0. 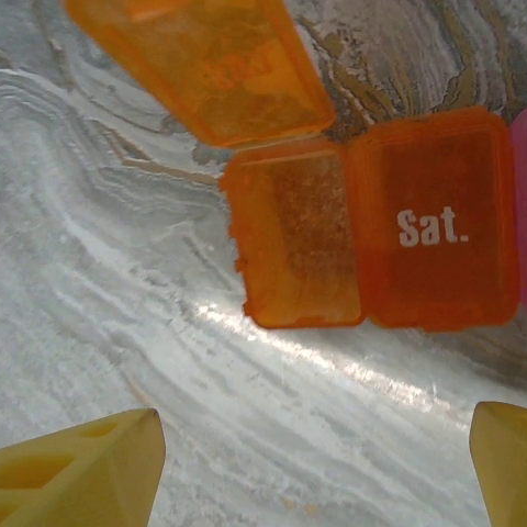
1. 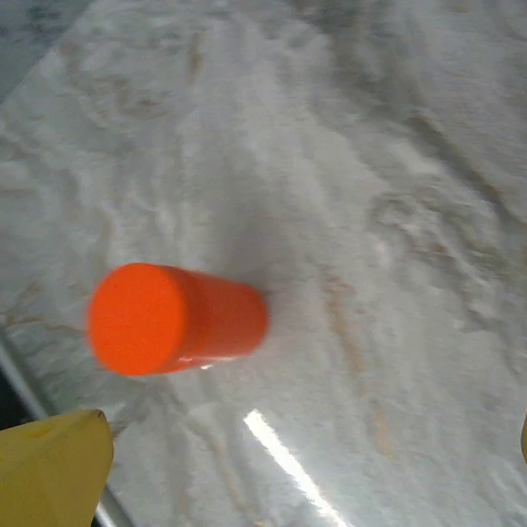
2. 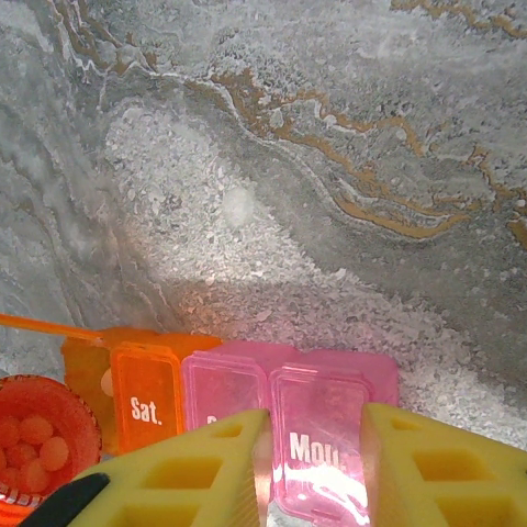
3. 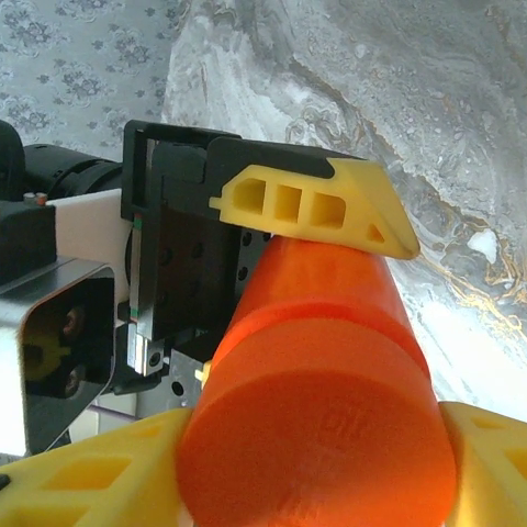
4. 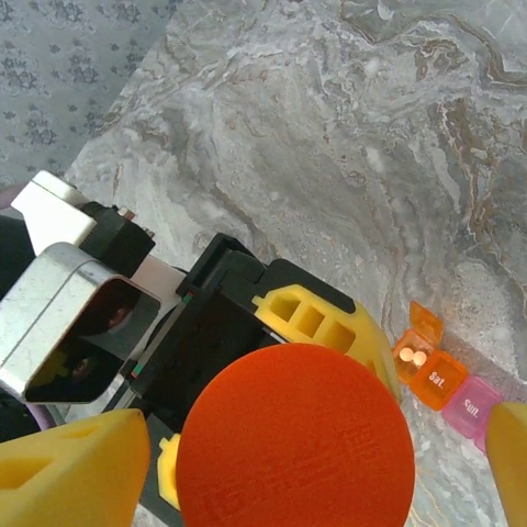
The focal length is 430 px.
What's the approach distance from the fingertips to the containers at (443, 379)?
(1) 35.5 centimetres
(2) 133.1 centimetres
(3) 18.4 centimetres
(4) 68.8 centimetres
3
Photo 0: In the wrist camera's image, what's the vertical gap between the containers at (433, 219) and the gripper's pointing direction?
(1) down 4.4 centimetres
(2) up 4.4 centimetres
2
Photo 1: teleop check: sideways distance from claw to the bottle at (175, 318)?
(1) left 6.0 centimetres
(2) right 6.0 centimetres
1
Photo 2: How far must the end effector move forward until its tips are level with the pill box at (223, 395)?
1.7 centimetres
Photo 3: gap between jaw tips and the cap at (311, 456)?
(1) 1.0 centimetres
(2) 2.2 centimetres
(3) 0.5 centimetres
2
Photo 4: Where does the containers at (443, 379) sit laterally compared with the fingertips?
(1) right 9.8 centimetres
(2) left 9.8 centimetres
1
